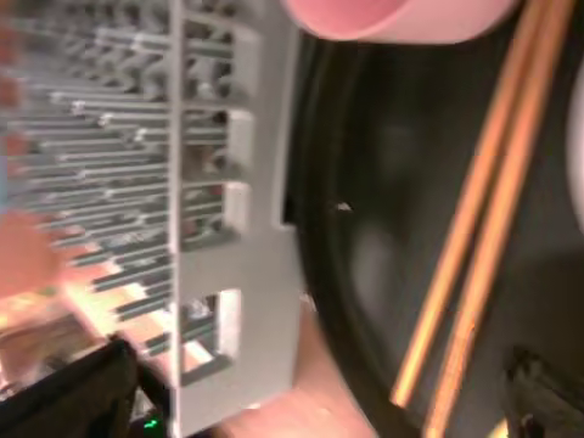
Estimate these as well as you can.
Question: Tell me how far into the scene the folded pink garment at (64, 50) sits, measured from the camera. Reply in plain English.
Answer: There isn't a folded pink garment in this view.

Question: Work out whether point (280, 299) or the chopsticks at (490, 234) is the more distant one. Reply in plain English.
Answer: Point (280, 299) is the more distant one.

